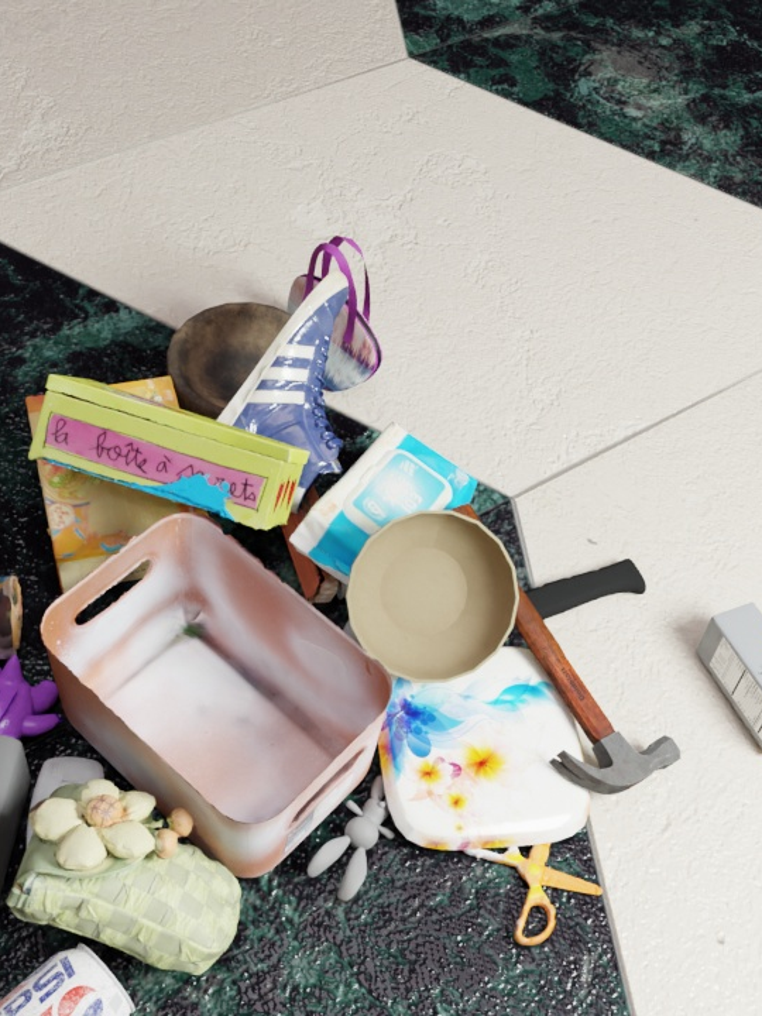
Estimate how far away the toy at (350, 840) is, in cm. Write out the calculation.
Endpoints: (379, 777), (318, 877)
Real size ≈ 9.9 cm
Size in the image = sqrt((379 - 318)^2 + (877 - 777)^2) = 117 px
Focal length ≈ 1290 px
Depth = focal length * real size / size in the image = 1290 * 9.9 / 117 = 109.2 cm
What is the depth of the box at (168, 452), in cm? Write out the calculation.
Endpoints: (42, 407), (303, 491)
Real size ≈ 24.2 cm
Size in the image = sqrt((303 - 42)^2 + (491 - 407)^2) = 274 px
Depth = focal length * real size / size in the image = 1290 * 24.2 / 274 = 113.9 cm
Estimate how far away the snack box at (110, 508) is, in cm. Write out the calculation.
Endpoints: (29, 395), (65, 592)
Real size ≈ 19.3 cm
Size in the image = sqrt((65 - 29)^2 + (592 - 395)^2) = 200 px
Depth = focal length * real size / size in the image = 1290 * 19.3 / 200 = 124.5 cm
